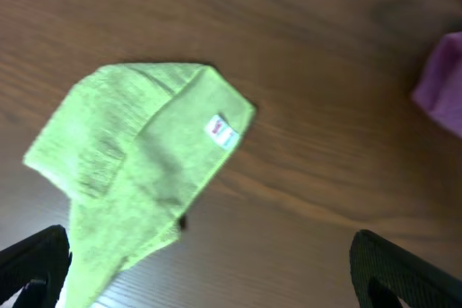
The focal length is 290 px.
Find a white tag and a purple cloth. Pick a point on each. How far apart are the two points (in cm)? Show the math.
White tag: at (219, 129), depth ≈ 32.5 cm
Purple cloth: at (456, 91), depth ≈ 30.4 cm
Difference across the image ≈ 25.2 cm
Depth difference = 32.5 - 30.4 = 2.1 cm
Total distance = sqrt(difference across the image^2 + depth difference^2) = sqrt(25.2^2 + 2.1^2) = 25.3 cm
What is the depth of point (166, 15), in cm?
34.2
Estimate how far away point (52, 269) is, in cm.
8.7
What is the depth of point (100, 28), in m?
0.340
